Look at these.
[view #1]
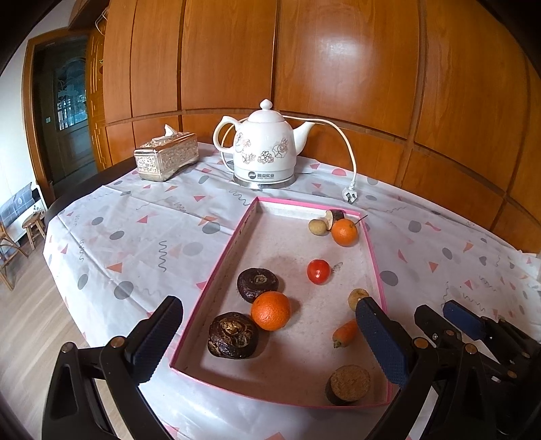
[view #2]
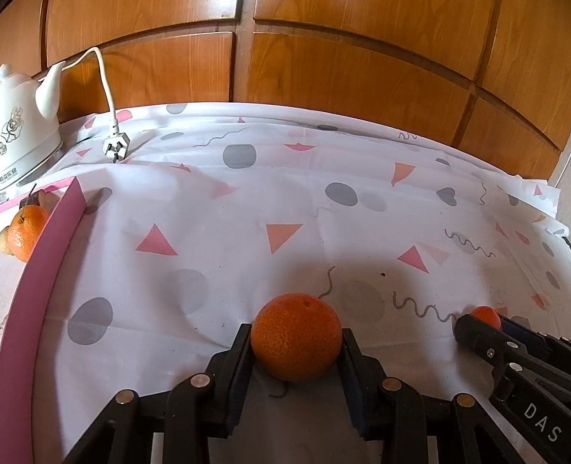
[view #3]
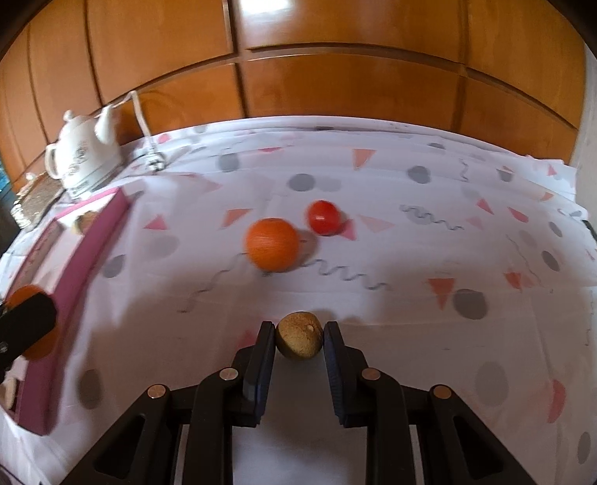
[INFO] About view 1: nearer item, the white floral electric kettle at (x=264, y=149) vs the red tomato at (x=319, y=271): red tomato
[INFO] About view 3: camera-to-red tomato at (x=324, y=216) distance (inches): 7.4
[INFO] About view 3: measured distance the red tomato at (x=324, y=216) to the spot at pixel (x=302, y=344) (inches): 4.2
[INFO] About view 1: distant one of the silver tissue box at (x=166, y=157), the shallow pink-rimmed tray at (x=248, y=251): silver tissue box
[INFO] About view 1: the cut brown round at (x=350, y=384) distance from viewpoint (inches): 4.9
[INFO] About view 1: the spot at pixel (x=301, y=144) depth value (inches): 17.0
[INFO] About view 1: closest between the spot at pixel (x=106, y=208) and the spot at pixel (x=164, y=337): spot at pixel (x=164, y=337)
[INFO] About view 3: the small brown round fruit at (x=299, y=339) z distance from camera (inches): 4.1
